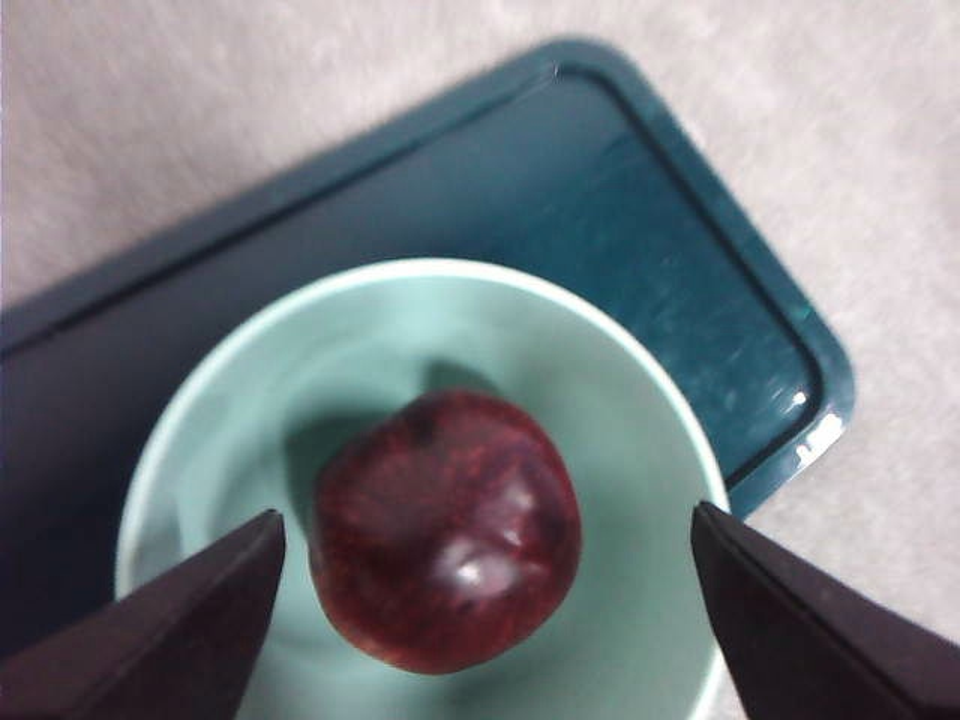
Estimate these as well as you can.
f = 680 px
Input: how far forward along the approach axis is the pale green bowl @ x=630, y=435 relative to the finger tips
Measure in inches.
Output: 1.7 inches ahead.
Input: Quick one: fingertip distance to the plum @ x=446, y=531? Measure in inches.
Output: Approximately 0.7 inches.
